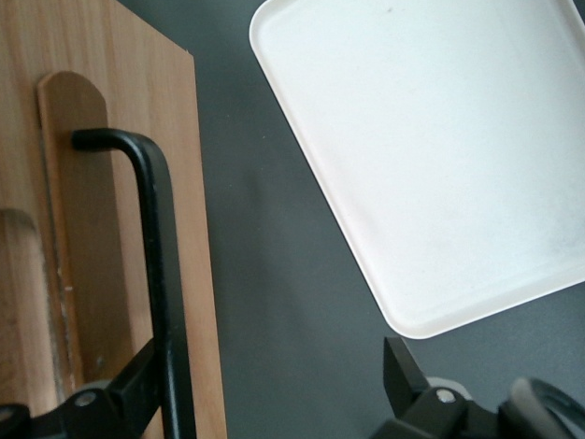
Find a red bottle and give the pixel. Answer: There isn't a red bottle in this view.
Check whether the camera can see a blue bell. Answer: no
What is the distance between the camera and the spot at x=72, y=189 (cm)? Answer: That's 13.3 centimetres.
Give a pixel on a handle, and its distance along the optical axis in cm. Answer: x=161, y=304, 12.2 centimetres
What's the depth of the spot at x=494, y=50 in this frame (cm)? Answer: Its depth is about 33.5 centimetres.
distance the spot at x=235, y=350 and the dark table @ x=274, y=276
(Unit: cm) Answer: roughly 10.9 centimetres
